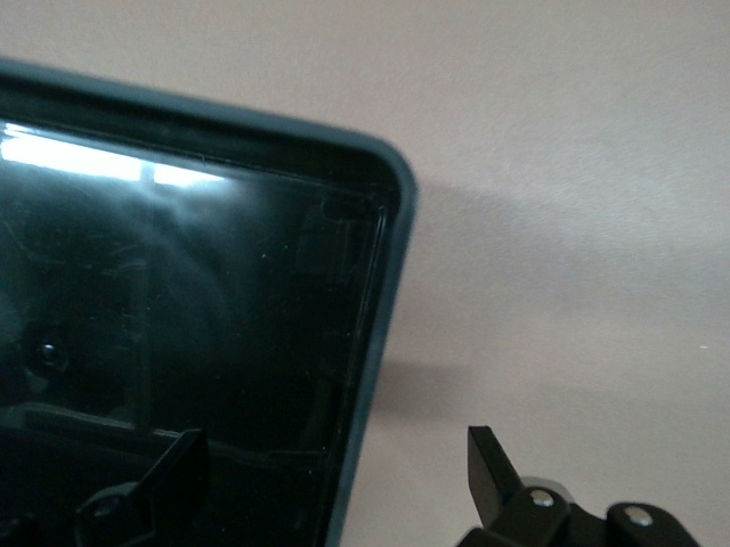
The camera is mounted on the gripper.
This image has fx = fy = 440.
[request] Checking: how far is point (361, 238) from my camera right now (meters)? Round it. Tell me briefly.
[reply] Approximately 0.20 metres.
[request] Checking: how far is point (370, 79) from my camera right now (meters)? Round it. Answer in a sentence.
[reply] It's roughly 0.19 metres from the lens.
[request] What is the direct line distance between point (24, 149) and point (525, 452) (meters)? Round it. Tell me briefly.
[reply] Around 0.26 metres.
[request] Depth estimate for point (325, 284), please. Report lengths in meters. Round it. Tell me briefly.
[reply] Approximately 0.20 metres.
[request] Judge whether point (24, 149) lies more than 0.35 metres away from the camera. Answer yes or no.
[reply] No
